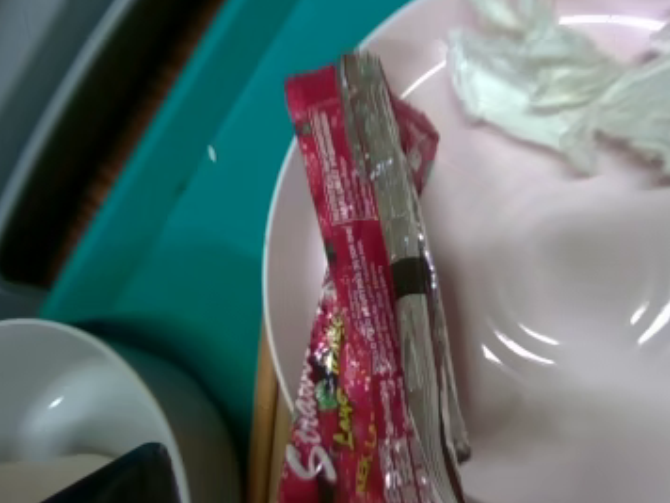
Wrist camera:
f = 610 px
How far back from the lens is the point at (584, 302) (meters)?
0.182 meters
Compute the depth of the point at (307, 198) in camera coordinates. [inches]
8.0 inches
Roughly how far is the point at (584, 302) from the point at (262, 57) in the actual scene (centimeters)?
14.8 centimeters
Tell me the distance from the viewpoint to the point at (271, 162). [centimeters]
23.1 centimeters
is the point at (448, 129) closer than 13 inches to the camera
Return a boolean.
true
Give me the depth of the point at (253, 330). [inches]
8.9 inches
